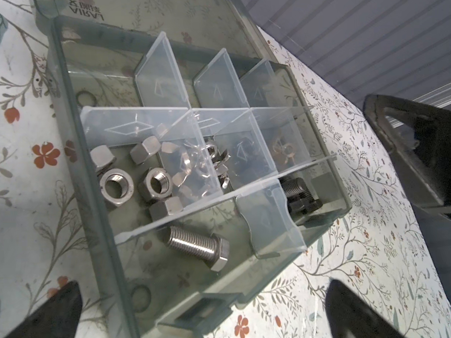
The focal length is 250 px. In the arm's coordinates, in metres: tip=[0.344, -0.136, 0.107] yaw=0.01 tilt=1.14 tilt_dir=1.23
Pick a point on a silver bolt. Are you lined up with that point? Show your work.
Silver bolt: pixel (200, 244)
Where the gripper would land if lowered vertically: (118, 301)
Offset right in the picture ~ 0.049 m
Offset up in the picture ~ 0.036 m
Picture right, in the arm's axes = (cos(yaw), sin(yaw)) = (cos(0.01), sin(0.01)) = (1.000, 0.010)
Picture up, in the arm's axes = (-sin(yaw), cos(yaw)) = (-0.010, 1.000)
Move = offset right * picture right + offset up * picture up = 0.049 * (1.000, 0.010) + 0.036 * (-0.010, 1.000) = (0.049, 0.036) m
Goal = tip + move = (0.344, -0.136) + (0.049, 0.036) = (0.393, -0.100) m
Distance to move = sqrt(0.049**2 + 0.036**2) = 0.061 m
Lined up (within 0.02 m)? 0.061 >= 0.02, so no
